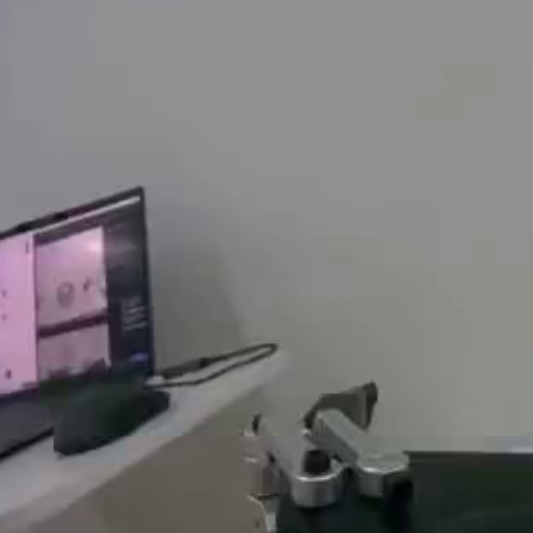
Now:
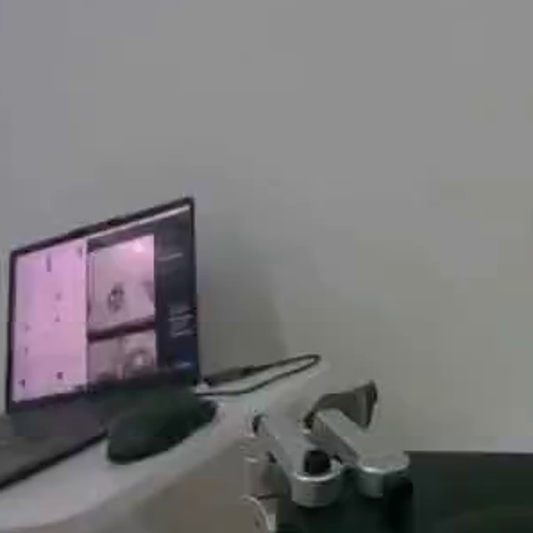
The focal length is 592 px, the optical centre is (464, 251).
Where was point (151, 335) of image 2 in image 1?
[103, 329]
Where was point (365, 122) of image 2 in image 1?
[319, 109]
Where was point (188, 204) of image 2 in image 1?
[138, 195]
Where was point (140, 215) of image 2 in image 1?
[88, 208]
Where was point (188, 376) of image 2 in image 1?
[142, 369]
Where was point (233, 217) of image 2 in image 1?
[186, 207]
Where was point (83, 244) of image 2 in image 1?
[29, 238]
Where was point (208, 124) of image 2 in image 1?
[157, 113]
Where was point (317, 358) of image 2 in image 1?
[274, 347]
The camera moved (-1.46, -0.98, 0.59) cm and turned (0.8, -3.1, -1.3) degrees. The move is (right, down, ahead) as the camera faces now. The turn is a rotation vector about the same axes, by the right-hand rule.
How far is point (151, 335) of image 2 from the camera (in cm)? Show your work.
Same point in image 1: (103, 329)
Lens distortion: small
Corrected for the turn = (103, 329) rotated by (-0.8, 3.1, 1.3) degrees = (143, 327)
Disparity in x = 143 - 151 = -8 px, too small to triangulate
Depth ≈ 77.9 cm
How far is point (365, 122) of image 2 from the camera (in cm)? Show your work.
Same point in image 1: (319, 109)
Lens distortion: small
Corrected for the turn = (319, 109) rotated by (-0.8, 3.1, 1.3) degrees = (356, 116)
Disparity in x = 356 - 365 = -9 px, too small to triangulate
Depth ≈ 80.2 cm
